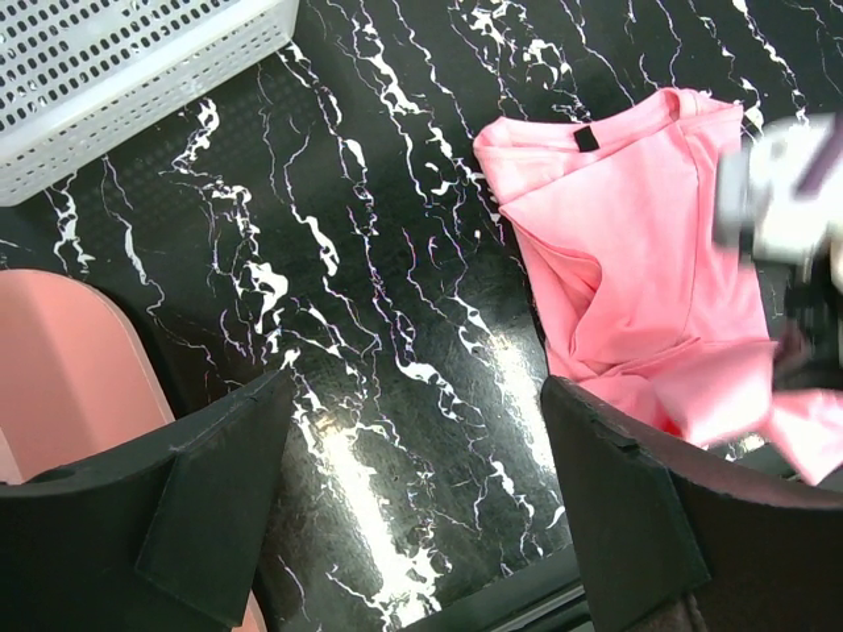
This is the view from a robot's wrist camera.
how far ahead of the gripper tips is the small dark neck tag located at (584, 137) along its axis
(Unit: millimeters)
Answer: 319 mm
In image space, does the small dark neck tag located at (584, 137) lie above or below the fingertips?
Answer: above
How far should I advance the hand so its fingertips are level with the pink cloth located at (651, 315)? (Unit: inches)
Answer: 7.5 in
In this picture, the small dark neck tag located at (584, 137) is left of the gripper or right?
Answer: right
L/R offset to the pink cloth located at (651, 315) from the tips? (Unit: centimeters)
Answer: right 18.5 cm
